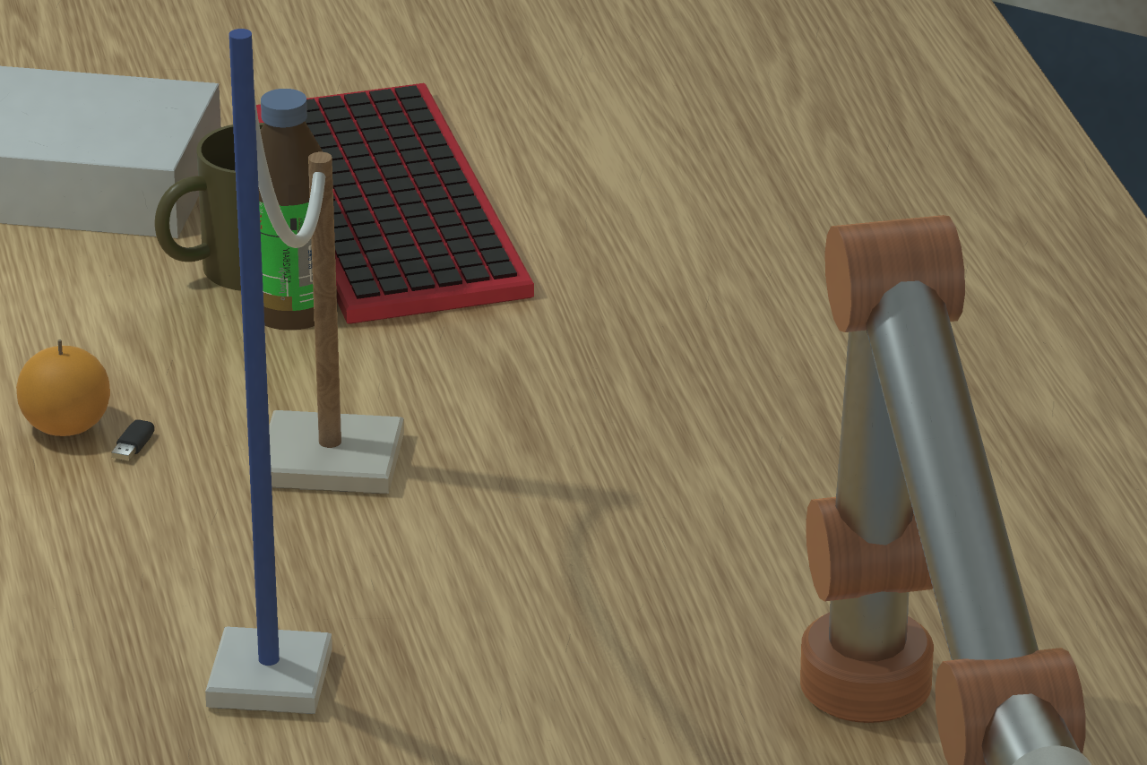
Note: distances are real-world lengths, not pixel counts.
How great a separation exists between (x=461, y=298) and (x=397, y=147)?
20.6 cm

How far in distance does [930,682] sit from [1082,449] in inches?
11.65

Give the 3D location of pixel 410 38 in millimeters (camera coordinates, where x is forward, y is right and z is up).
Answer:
(3231, -123, 260)

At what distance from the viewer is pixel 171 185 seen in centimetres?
287.7

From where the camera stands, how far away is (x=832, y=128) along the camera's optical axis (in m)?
3.109

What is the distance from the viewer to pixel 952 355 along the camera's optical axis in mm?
2305

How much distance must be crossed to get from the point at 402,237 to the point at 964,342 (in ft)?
1.291

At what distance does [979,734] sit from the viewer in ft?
7.175

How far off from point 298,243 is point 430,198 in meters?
0.469

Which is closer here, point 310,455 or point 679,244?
point 310,455

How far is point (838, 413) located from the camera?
2778 millimetres

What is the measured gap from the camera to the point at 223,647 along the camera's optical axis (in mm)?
2529

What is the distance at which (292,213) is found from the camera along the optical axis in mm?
2821

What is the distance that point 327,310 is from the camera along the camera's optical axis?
266.2cm

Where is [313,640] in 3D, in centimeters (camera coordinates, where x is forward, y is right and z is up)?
(253.5, -15.4, -15.3)

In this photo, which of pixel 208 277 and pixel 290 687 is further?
pixel 208 277

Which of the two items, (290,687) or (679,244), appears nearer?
(290,687)
